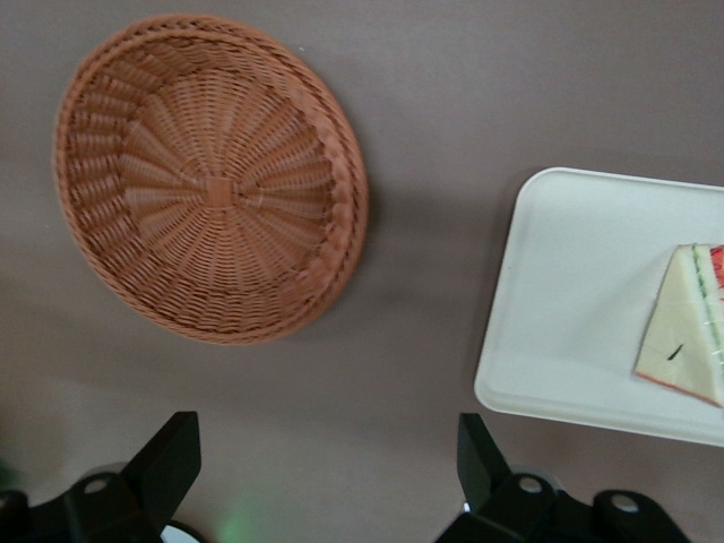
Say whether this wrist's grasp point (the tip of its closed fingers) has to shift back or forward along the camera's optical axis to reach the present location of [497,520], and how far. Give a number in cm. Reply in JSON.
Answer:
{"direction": "back", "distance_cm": 7.7}

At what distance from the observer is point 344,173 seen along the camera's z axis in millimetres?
376

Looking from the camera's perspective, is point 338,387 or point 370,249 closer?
point 370,249

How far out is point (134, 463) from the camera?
0.377 ft

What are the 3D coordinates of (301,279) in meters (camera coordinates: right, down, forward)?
(-0.064, 0.003, 0.444)

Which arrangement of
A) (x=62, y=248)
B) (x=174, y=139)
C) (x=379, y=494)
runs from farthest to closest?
(x=379, y=494) → (x=62, y=248) → (x=174, y=139)

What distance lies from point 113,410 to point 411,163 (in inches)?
19.14

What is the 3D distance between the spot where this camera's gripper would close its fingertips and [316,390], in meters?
0.364

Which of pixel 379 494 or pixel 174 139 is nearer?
pixel 174 139

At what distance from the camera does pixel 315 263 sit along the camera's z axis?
17.20 inches

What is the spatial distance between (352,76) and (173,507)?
14.35 inches

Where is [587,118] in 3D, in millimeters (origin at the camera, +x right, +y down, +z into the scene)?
(195, -139, 382)

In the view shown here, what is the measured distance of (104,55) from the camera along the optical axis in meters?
0.357

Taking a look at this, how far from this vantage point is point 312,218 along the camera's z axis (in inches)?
16.84

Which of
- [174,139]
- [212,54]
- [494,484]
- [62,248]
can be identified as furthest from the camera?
[62,248]

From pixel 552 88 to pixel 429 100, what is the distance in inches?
4.16

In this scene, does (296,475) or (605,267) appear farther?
(296,475)

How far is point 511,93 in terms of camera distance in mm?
382

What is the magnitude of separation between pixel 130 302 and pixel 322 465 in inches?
11.93

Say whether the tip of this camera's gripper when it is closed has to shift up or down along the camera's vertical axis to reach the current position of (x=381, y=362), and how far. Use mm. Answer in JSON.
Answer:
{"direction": "down", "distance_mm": 43}

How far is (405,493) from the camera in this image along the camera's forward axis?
0.554m

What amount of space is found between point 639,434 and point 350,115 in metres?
0.463

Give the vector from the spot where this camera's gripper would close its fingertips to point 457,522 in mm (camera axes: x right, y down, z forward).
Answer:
(30, -5, -79)

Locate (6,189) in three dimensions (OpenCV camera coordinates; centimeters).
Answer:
(-38.9, -9.5, 47.3)

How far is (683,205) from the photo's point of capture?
15.60 inches

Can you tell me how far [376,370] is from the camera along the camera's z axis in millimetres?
496

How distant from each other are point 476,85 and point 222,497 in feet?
1.938
